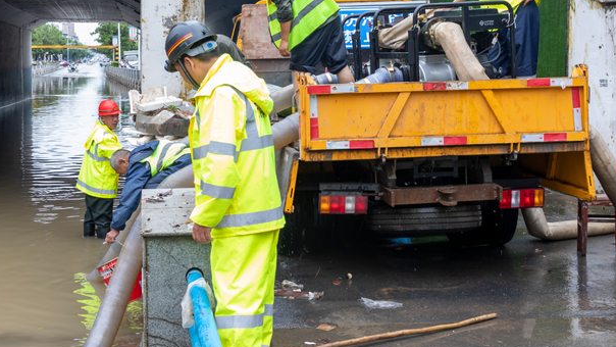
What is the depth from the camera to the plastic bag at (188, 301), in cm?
351.8
